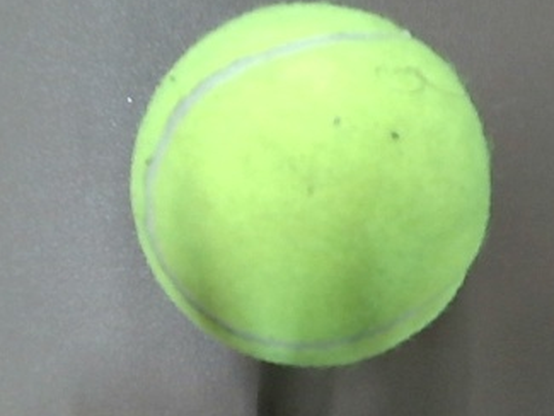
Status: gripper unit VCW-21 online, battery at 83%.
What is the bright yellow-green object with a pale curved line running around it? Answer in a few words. A tennis ball
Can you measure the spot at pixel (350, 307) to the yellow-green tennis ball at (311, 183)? 2.3 cm
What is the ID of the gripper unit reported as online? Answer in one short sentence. The gripper unit's ID is VCW-21.
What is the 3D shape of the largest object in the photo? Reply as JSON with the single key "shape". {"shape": "sphere"}
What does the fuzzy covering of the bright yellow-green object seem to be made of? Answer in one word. Felt
